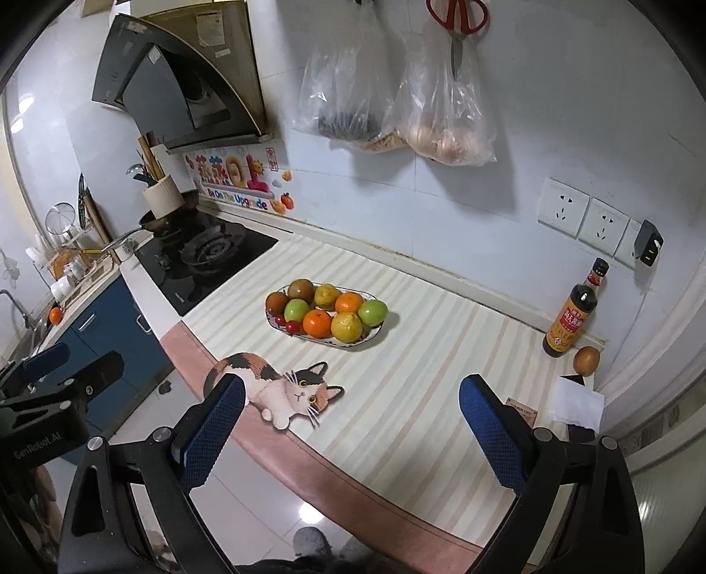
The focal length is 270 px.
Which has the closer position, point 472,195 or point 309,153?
point 472,195

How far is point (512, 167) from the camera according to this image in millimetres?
380

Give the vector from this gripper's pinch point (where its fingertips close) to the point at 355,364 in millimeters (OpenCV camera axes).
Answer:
(8, 91, 407)

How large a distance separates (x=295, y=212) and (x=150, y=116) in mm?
688

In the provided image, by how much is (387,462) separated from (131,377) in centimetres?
154.7

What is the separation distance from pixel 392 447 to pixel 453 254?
434 mm

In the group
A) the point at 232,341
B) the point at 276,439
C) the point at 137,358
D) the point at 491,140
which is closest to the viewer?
the point at 491,140

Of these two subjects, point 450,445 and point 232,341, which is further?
point 232,341

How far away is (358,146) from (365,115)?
0.09 meters

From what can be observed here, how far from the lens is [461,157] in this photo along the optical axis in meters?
0.35

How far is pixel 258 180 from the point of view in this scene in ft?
2.81

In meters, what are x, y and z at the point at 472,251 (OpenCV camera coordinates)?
(0.270, -0.106, 0.558)

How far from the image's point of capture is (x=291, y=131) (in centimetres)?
62.5

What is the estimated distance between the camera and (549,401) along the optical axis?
416mm

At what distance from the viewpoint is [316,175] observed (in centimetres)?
69.1

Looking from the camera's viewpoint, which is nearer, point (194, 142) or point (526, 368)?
point (526, 368)

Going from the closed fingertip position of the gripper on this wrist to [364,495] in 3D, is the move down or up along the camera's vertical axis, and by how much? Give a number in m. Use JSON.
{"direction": "down", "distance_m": 0.275}

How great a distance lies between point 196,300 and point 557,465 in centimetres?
83.8

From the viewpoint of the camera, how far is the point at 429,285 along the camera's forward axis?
0.67 metres

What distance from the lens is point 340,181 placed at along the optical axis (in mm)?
657

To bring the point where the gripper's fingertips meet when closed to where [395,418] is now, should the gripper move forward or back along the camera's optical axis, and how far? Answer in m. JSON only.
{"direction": "forward", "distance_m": 0.320}

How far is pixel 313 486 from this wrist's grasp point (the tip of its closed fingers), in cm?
36.7

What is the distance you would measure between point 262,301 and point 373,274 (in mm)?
300

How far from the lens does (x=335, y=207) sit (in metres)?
0.73

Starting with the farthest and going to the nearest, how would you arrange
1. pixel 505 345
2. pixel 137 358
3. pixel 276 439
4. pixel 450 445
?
pixel 137 358 > pixel 505 345 > pixel 276 439 > pixel 450 445

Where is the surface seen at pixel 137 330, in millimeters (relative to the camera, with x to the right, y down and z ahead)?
(-1139, 164, 1126)

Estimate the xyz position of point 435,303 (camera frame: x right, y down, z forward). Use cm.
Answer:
(20.0, 1.0, 62.8)
